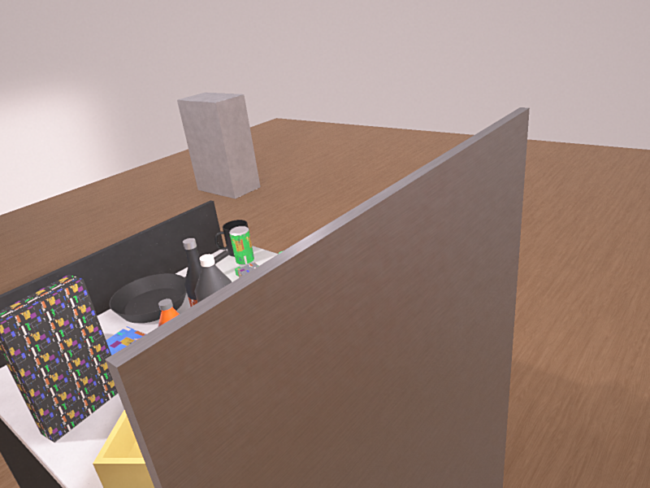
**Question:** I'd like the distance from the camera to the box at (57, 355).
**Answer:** roughly 1.08m

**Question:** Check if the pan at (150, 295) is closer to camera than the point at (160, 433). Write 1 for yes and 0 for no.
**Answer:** 0

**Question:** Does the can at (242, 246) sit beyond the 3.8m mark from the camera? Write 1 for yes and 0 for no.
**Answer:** 0

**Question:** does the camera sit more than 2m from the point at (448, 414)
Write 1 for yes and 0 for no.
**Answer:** 0

